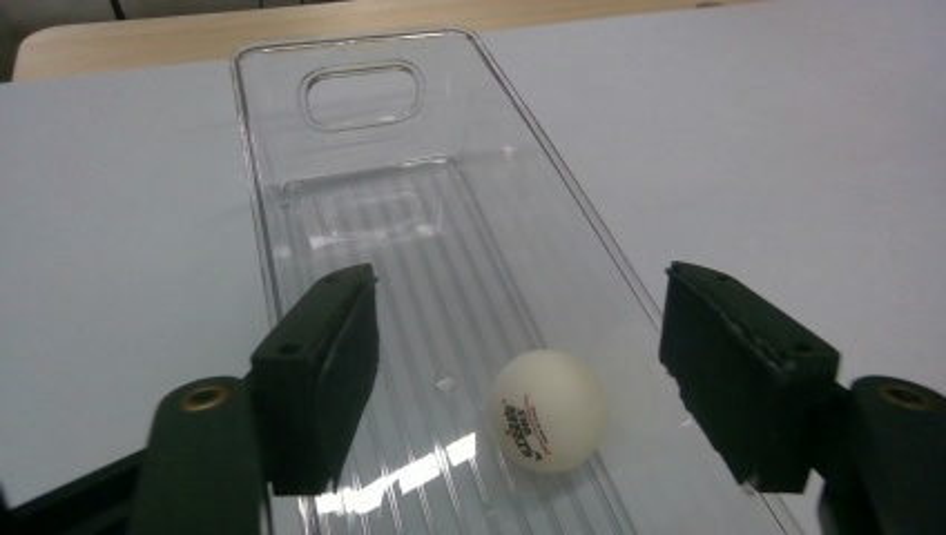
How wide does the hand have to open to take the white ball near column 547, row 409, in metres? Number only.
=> 0.04
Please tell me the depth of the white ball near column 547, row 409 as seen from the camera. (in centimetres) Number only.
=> 15
